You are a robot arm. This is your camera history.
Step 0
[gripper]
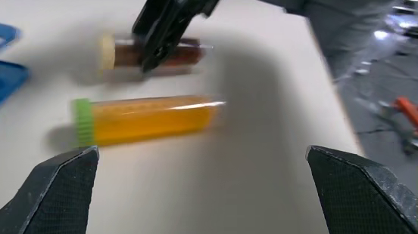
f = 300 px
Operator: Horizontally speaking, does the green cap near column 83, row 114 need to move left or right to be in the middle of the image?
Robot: right
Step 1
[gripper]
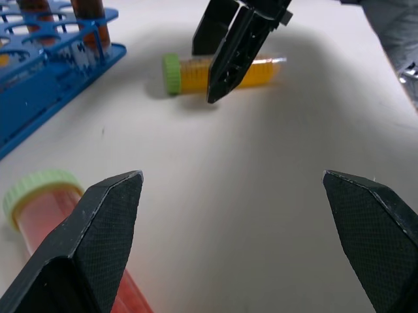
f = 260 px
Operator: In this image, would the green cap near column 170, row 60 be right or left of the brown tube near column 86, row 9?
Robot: right
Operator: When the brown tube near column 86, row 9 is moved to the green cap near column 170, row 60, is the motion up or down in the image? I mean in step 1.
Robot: down
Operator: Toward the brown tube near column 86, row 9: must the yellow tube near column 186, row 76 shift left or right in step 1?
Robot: left
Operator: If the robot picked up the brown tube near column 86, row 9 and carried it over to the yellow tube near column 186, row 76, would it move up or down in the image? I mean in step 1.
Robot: down
